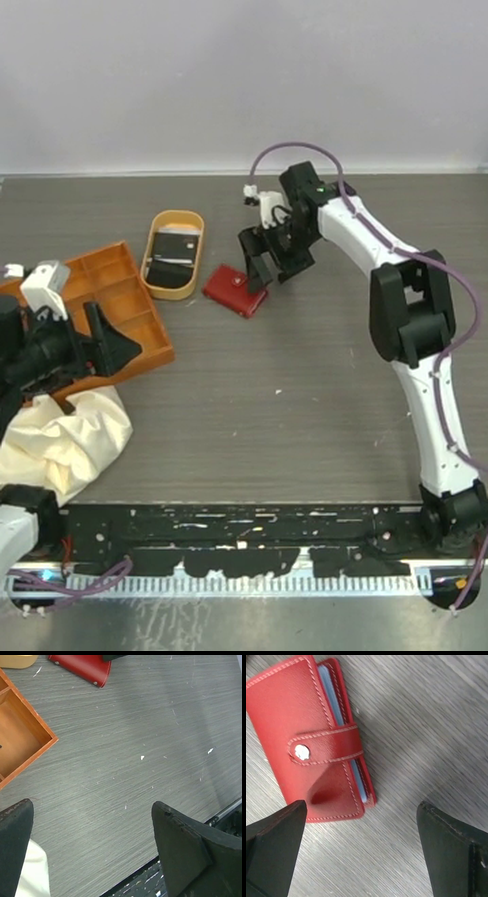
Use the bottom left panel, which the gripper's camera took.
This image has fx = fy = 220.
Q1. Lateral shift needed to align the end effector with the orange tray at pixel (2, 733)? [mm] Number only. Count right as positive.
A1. -126

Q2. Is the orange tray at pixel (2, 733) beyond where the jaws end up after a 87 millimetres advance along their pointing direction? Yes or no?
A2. Yes.

